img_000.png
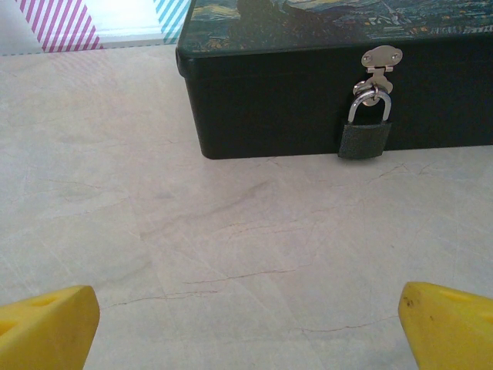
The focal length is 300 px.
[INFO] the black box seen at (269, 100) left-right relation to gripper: right
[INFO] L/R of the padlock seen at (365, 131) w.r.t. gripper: right
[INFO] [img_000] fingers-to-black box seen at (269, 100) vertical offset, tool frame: 4 centimetres up
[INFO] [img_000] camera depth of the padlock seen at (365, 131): 20 centimetres
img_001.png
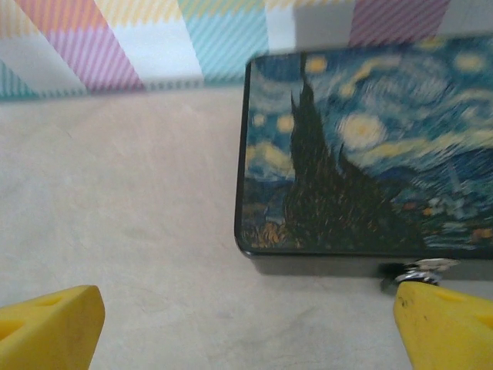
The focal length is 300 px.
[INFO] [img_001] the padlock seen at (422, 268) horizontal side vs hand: right
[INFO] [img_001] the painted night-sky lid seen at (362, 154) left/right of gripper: right
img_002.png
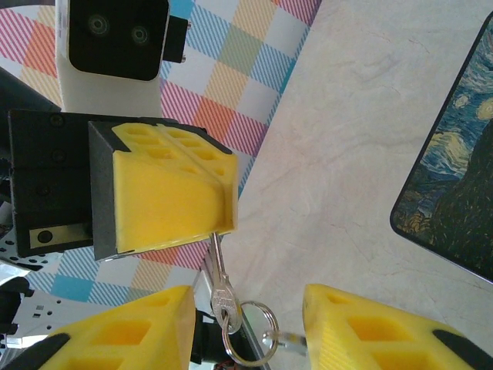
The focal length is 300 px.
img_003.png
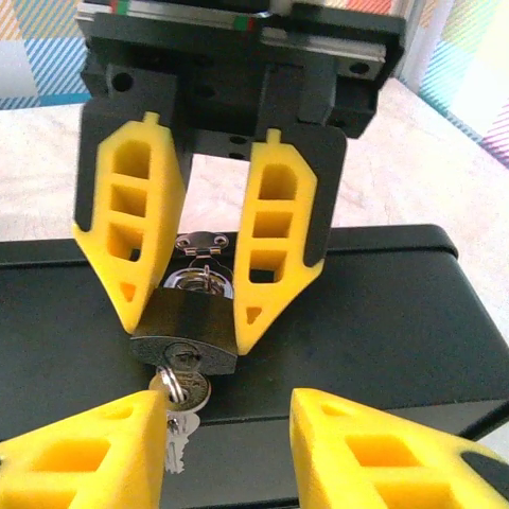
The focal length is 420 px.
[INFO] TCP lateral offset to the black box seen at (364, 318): 5 centimetres right
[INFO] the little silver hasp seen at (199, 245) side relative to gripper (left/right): left
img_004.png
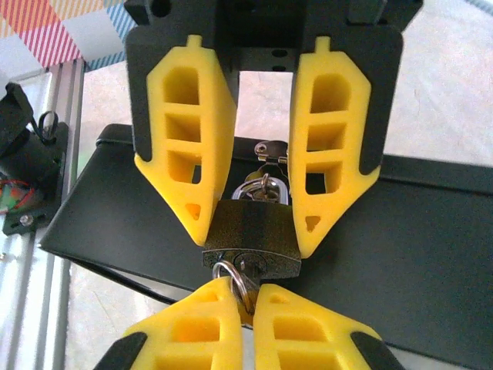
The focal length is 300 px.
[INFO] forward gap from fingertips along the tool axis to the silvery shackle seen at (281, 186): 5 centimetres
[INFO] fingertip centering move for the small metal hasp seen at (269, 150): 1 centimetre right, 2 centimetres up
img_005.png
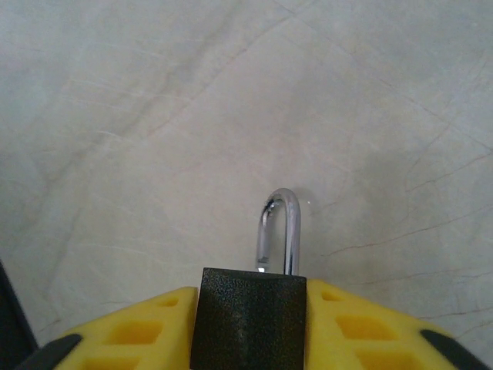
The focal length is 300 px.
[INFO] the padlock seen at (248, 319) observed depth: 8 centimetres
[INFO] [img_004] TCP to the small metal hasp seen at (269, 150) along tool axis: 8 centimetres
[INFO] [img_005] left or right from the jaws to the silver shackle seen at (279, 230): right
